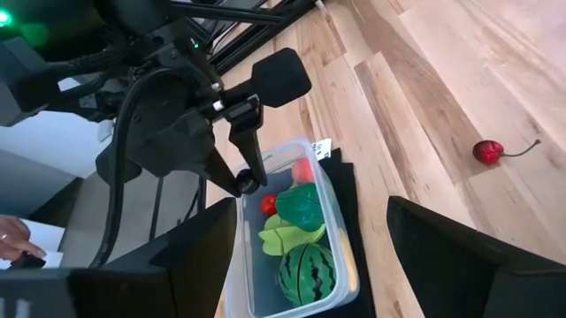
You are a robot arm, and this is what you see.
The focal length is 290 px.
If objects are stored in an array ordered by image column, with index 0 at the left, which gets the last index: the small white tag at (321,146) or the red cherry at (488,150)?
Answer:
the red cherry
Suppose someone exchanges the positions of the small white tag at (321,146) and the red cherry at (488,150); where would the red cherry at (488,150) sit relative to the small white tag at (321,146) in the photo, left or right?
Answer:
left
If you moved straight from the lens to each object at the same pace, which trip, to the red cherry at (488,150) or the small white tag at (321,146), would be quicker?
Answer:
the red cherry
